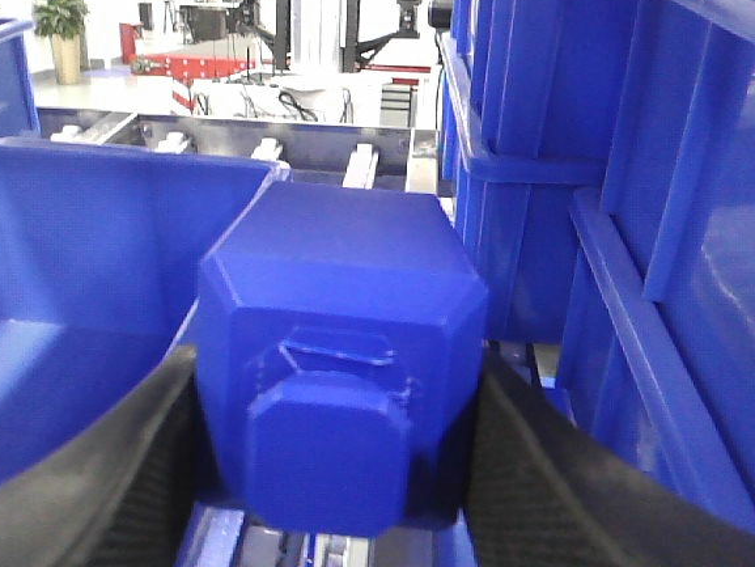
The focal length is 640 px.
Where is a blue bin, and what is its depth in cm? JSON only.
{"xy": [62, 266], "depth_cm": 53.9}
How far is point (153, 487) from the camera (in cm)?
8.4
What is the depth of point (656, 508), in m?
0.070
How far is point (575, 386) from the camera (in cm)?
47.3
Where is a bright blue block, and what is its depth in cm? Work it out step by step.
Pixel: (339, 286)
Opposite edges: (197, 350), (481, 371)
Span in pixels = √((481 - 197)² + (371 - 350)²) = 285 px
Actual span ≈ 4.4 cm
Depth = focal length × actual span / span in pixels = 640 × 4.4 / 285 = 9.9 cm
